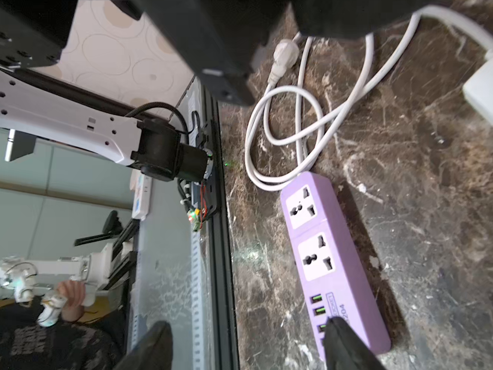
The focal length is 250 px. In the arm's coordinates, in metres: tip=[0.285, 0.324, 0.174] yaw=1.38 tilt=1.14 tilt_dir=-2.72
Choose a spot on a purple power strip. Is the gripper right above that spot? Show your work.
Purple power strip: pixel (335, 283)
Where the gripper would land: (416, 310)
Offset right in the picture: about -0.047 m
Offset up in the picture: about 0.020 m
Picture right, in the arm's axes = (cos(yaw), sin(yaw)) = (cos(1.38), sin(1.38)) = (0.190, 0.982)
Picture up, in the arm's axes = (-sin(yaw), cos(yaw)) = (-0.982, 0.190)
Move = offset right * picture right + offset up * picture up = -0.047 * (0.190, 0.982) + 0.020 * (-0.982, 0.190) = (-0.029, -0.042) m
New position = tip + move = (0.285, 0.324) + (-0.029, -0.042) = (0.256, 0.282) m
Length of the move = sqrt((-0.029)^2 + (-0.042)^2) = 0.051 m
Lined up (within 0.02 m)? 0.051 >= 0.02, so no
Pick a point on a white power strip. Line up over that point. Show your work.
White power strip: pixel (492, 89)
Where the gripper would land: (416, 310)
Offset right in the picture: about 0.082 m
Offset up in the picture: about 0.121 m
Picture right, in the arm's axes = (cos(yaw), sin(yaw)) = (cos(1.38), sin(1.38)) = (0.190, 0.982)
Picture up, in the arm's axes = (-sin(yaw), cos(yaw)) = (-0.982, 0.190)
Move = offset right * picture right + offset up * picture up = 0.082 * (0.190, 0.982) + 0.121 * (-0.982, 0.190) = (-0.103, 0.104) m
New position = tip + move = (0.285, 0.324) + (-0.103, 0.104) = (0.182, 0.428) m
Length of the move = sqrt((-0.103)^2 + 0.104^2) = 0.146 m
Lined up to begin with (within 0.02 m)? 0.146 >= 0.02, so no
